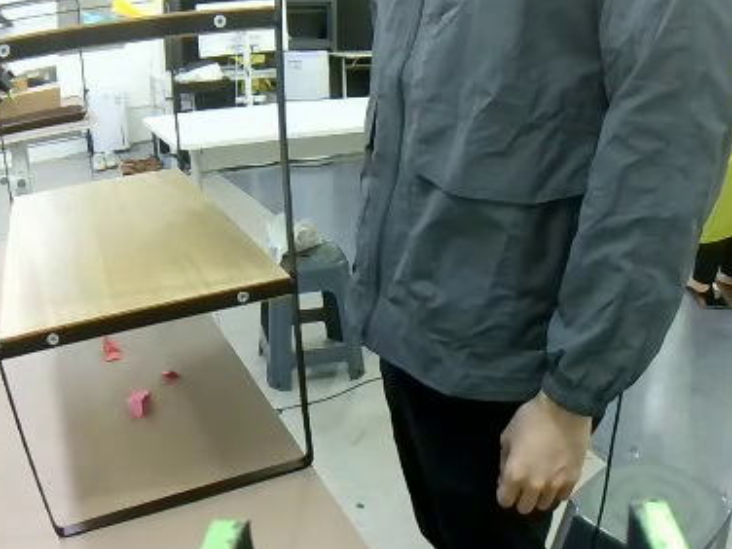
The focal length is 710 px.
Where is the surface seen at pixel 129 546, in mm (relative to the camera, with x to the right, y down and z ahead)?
(-172, 190, 456)

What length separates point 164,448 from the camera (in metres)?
0.570

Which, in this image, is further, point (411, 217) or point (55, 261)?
point (411, 217)

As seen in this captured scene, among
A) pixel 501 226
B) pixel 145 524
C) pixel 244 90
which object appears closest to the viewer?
pixel 145 524

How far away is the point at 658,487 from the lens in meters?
1.176

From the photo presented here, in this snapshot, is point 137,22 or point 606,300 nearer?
point 137,22

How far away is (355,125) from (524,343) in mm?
1579

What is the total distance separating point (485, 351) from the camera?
2.162 ft

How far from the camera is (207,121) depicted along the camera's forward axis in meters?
2.192

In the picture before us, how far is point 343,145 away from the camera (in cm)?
210.1

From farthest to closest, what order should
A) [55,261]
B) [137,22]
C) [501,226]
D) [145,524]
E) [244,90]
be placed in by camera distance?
[244,90] → [501,226] → [55,261] → [145,524] → [137,22]

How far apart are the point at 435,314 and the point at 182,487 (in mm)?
294

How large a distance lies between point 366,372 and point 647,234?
79.45 inches

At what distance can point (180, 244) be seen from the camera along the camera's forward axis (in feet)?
1.806

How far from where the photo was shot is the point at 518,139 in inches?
22.91

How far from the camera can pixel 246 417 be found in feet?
2.006

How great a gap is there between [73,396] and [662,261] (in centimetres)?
55.1

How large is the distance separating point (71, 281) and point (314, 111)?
6.407 feet

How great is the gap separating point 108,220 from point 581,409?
45.5 cm

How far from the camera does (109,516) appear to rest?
0.479 m

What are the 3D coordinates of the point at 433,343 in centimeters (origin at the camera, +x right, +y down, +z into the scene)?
(6.6, 6.8, 69.1)

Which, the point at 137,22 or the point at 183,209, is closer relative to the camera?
the point at 137,22

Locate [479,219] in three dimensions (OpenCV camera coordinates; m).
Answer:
(0.102, -0.050, 0.623)
